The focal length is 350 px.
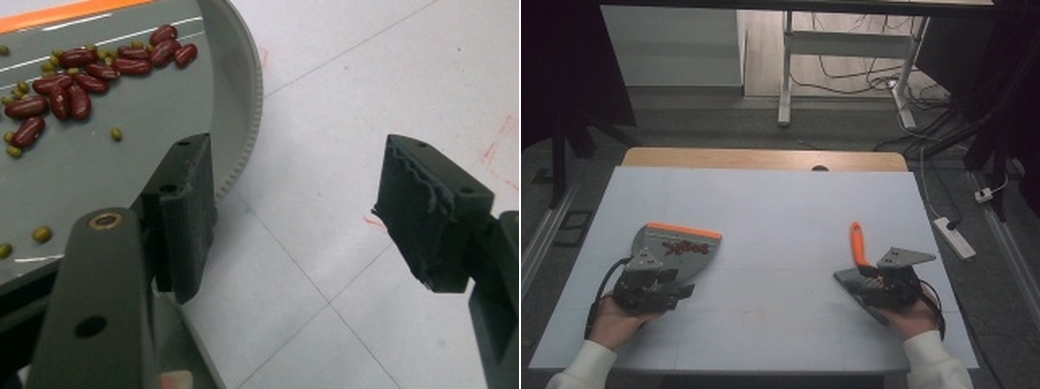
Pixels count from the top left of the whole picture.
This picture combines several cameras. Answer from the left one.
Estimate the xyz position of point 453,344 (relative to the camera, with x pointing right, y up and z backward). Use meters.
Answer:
(0.077, -0.059, -0.135)

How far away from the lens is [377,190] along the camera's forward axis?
160 mm

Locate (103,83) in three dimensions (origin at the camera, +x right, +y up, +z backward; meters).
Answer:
(-0.072, 0.051, -0.166)

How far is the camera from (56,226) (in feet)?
0.453

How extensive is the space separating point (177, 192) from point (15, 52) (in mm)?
152

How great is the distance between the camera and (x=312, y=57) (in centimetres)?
19.0

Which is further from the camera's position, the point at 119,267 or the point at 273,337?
the point at 273,337

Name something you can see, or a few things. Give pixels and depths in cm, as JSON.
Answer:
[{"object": "dustpan", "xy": [94, 171], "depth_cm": 14.9}]

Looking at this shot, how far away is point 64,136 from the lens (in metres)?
0.154

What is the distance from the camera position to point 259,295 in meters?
0.135

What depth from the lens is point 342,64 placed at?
19.0cm

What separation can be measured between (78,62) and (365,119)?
142 mm

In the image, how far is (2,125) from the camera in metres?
0.153

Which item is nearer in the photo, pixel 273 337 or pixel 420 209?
pixel 420 209

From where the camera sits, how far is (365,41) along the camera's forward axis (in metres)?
0.200

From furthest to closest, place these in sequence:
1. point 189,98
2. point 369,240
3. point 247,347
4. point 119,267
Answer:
point 189,98 → point 369,240 → point 247,347 → point 119,267

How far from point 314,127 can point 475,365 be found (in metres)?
0.122

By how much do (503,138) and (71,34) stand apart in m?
0.229
